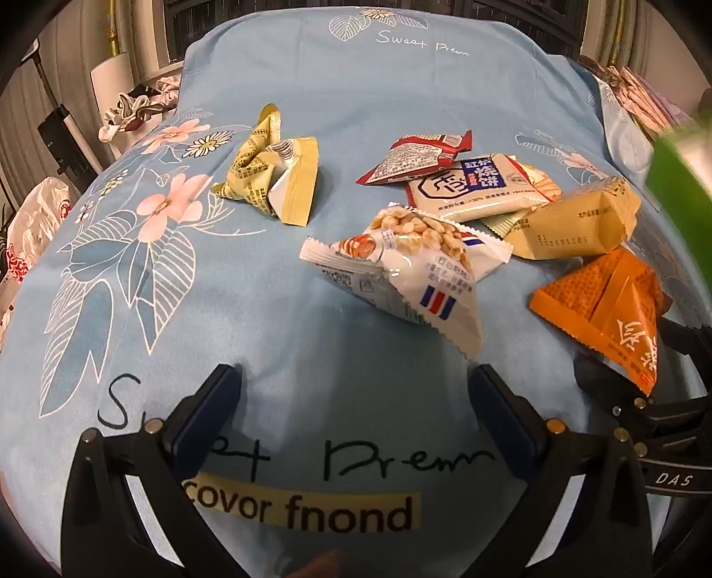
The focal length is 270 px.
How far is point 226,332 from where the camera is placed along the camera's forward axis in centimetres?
11.3

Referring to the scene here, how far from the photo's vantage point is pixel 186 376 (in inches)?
3.83

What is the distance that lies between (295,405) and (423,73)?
0.530 metres

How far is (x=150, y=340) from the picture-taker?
10.4 cm

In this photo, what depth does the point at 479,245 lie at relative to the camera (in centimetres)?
11.6

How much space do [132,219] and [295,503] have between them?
0.744 ft

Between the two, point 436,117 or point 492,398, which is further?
point 436,117

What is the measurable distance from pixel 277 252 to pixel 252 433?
9.4cm

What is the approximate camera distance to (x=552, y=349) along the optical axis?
111 mm

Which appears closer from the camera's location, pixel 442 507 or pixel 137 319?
pixel 442 507

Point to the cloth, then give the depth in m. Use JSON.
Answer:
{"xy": [356, 89], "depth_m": 0.374}

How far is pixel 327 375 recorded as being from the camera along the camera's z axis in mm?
104

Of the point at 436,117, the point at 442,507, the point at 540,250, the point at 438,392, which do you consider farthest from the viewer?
the point at 436,117

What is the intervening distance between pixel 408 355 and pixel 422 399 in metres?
0.020

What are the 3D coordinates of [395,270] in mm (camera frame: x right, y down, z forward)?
(13, -7, 92)

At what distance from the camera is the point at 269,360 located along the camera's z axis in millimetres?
106

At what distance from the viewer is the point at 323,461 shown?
8.2 centimetres

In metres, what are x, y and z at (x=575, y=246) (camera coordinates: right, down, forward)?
(0.115, -0.024, 0.108)
